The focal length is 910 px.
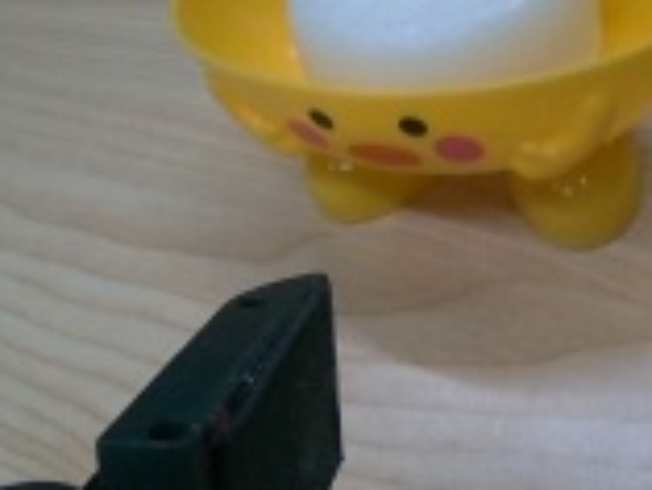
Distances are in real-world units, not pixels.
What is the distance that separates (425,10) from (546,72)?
26mm

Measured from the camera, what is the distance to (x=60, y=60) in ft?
1.138

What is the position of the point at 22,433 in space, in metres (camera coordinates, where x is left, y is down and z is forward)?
(0.070, 0.046, 0.235)

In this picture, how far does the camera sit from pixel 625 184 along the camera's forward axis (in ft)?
0.657

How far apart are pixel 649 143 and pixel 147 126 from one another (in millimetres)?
157

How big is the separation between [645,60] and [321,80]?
68 millimetres

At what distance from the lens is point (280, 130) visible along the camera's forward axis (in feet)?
0.681

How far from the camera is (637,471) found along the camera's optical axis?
165 millimetres

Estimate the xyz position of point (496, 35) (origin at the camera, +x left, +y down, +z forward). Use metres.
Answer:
(-0.033, -0.040, 0.174)

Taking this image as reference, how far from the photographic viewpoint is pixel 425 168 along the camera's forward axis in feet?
0.633

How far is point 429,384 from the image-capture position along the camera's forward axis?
19.8 centimetres

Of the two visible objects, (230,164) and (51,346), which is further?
(230,164)

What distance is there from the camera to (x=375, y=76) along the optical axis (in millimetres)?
183

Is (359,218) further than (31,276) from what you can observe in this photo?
No

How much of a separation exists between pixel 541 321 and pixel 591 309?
0.038ft

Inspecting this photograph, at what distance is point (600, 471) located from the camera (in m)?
0.168

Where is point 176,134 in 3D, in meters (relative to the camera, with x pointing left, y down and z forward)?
(0.043, -0.033, 0.293)

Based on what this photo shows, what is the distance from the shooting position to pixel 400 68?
7.06 inches

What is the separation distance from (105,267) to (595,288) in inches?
5.33

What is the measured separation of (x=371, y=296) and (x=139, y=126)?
0.116 m
